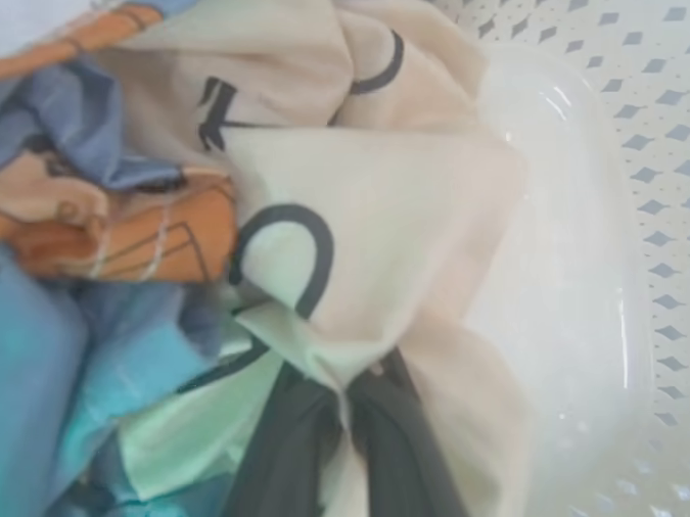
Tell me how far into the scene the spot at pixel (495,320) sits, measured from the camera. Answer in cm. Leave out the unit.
19.2
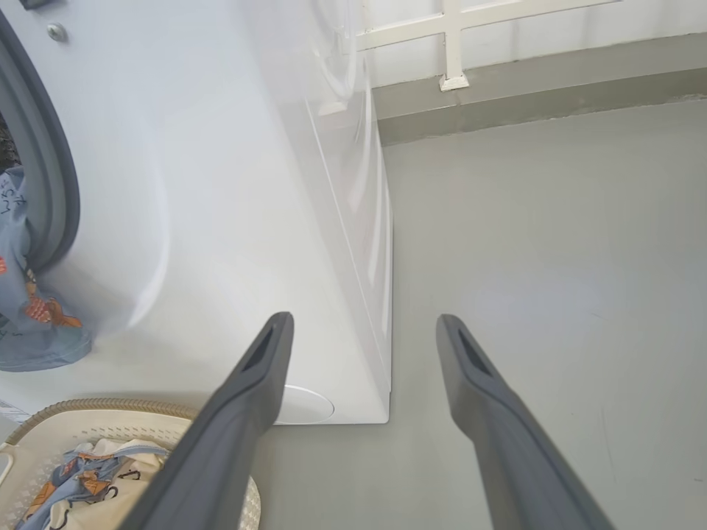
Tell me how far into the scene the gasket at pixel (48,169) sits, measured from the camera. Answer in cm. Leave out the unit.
20.9
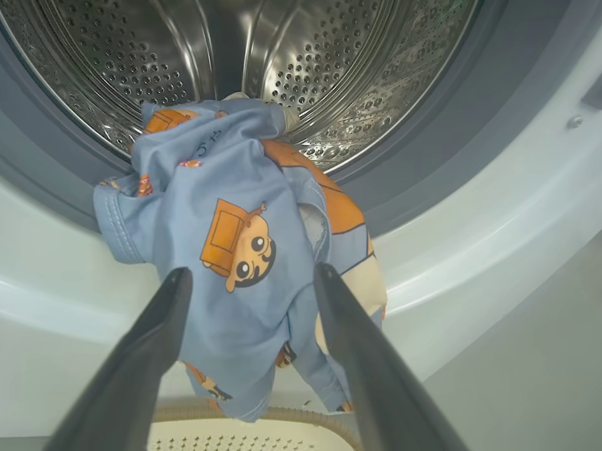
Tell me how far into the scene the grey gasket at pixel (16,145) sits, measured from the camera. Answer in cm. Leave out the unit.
11.9
